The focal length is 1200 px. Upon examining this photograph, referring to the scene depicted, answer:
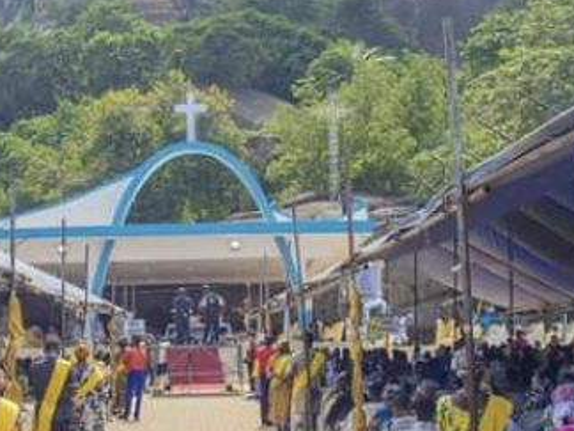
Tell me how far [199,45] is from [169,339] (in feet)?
109

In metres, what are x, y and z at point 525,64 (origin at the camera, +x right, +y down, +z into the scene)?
(6.09, -3.84, 31.79)

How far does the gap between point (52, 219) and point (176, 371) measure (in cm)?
577

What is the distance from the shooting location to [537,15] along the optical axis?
34857mm

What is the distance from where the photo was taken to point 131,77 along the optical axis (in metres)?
69.0

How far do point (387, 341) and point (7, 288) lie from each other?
48.8 ft

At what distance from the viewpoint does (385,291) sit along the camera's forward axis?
30.1 meters

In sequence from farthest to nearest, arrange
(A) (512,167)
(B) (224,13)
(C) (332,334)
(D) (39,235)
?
(B) (224,13) → (D) (39,235) → (C) (332,334) → (A) (512,167)

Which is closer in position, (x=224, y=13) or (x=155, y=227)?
(x=155, y=227)

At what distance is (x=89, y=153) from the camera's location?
56574mm

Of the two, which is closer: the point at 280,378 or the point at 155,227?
the point at 280,378

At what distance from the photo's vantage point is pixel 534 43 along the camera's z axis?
35.0m

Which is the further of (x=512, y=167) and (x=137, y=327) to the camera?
(x=137, y=327)

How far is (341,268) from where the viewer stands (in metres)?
13.9

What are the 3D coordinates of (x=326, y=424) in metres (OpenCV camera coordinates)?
(0.44, 2.31, 13.26)

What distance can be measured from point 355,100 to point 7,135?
17971 millimetres

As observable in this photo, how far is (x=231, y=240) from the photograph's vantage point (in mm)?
33135

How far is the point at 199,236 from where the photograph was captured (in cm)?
3270

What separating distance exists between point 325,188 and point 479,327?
24.8m

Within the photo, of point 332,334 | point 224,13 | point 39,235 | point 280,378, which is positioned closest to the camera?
point 280,378

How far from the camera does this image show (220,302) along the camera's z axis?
42.2 meters

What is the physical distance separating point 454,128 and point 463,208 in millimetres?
449

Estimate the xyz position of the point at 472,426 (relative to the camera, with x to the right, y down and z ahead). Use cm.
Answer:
(96, 109, 625)
